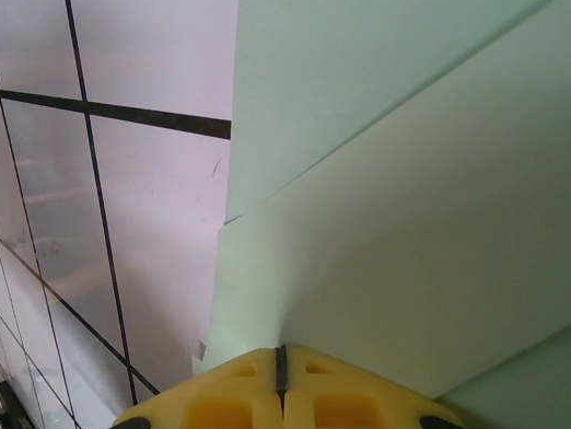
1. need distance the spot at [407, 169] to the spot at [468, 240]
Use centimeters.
1.3 centimetres
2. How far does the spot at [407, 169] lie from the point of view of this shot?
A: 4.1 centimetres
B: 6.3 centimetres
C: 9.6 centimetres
B
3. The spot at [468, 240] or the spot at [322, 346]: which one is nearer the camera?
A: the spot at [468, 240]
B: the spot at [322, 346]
A
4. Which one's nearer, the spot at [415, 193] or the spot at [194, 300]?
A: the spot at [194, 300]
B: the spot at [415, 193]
B
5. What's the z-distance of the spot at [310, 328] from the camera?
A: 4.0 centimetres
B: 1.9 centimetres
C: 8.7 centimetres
C
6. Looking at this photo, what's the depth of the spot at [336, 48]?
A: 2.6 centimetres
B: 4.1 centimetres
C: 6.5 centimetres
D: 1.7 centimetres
C
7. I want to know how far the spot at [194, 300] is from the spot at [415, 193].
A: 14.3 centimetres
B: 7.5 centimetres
B
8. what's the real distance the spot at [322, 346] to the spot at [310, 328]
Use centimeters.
0.4 centimetres
